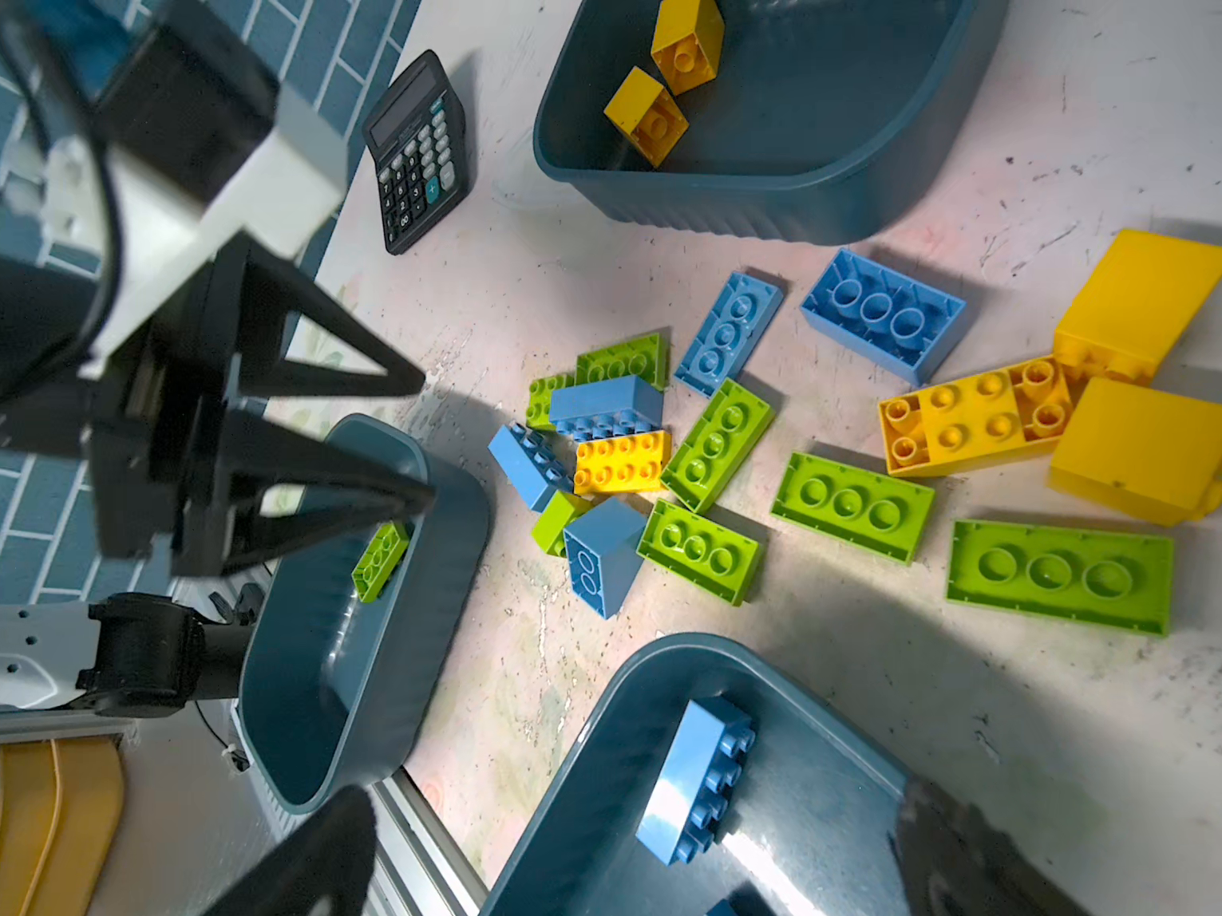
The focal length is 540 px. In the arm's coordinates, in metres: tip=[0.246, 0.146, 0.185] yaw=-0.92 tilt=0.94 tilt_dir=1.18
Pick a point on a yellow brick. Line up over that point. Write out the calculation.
Yellow brick: pixel (1147, 453)
Spot straight below the gripper: (849, 732)
Offset right in the image ≈ 0.109 m
Offset up in the image ≈ 0.085 m
Image right, in the arm's axes = (cos(yaw), sin(yaw)) = (cos(-0.92), sin(-0.92)) = (0.606, -0.796)
Image up, in the arm's axes = (-sin(yaw), cos(yaw)) = (0.796, 0.606)
Move = offset right × image right + offset up × image up = 0.109 × (0.606, -0.796) + 0.085 × (0.796, 0.606) = (0.134, -0.035) m
New position = tip + move = (0.246, 0.146) + (0.134, -0.035) = (0.380, 0.111) m
Distance to move = √(0.134² + (-0.035)²) = 0.138 m
Lined up to begin with (within 0.02 m)? 0.138 ≥ 0.02, so no
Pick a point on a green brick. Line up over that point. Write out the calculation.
Green brick: pixel (1056, 573)
Spot straight below the gripper: (849, 732)
Offset right in the image ≈ 0.081 m
Offset up in the image ≈ 0.055 m
Image right, in the arm's axes = (cos(yaw), sin(yaw)) = (cos(-0.92), sin(-0.92)) = (0.606, -0.796)
Image up, in the arm's axes = (-sin(yaw), cos(yaw)) = (0.796, 0.606)
Move = offset right × image right + offset up × image up = 0.081 × (0.606, -0.796) + 0.055 × (0.796, 0.606) = (0.093, -0.031) m
New position = tip + move = (0.246, 0.146) + (0.093, -0.031) = (0.339, 0.115) m
Distance to move = √(0.093² + (-0.031)²) = 0.098 m
Lined up to begin with (within 0.02 m)? 0.098 ≥ 0.02, so no
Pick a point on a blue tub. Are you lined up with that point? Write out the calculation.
Blue tub: pixel (343, 663)
Spot straight below the gripper: (849, 732)
Offset right in the image ≈ -0.410 m
Offset up in the image ≈ 0.036 m
Image right, in the arm's axes = (cos(yaw), sin(yaw)) = (cos(-0.92), sin(-0.92)) = (0.606, -0.796)
Image up, in the arm's axes = (-sin(yaw), cos(yaw)) = (0.796, 0.606)
Move = offset right × image right + offset up × image up = -0.410 × (0.606, -0.796) + 0.036 × (0.796, 0.606) = (-0.220, 0.348) m
New position = tip + move = (0.246, 0.146) + (-0.220, 0.348) = (0.026, 0.494) m
Distance to move = √((-0.220)² + 0.348²) = 0.412 m
Lined up (within 0.02 m)? 0.412 ≥ 0.02, so no
